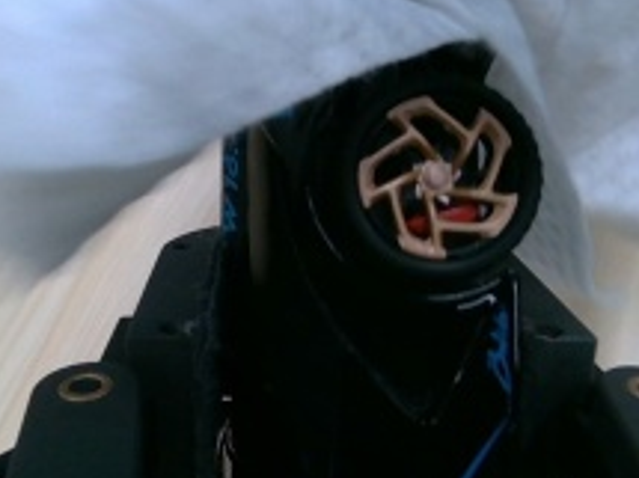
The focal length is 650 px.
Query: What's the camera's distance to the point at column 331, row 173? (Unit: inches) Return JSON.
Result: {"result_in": 2.9}
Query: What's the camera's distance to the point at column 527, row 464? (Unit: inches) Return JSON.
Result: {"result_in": 3.1}
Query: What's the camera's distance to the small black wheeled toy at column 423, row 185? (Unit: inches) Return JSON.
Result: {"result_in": 2.9}
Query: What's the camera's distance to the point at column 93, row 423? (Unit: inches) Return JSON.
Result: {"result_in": 2.5}
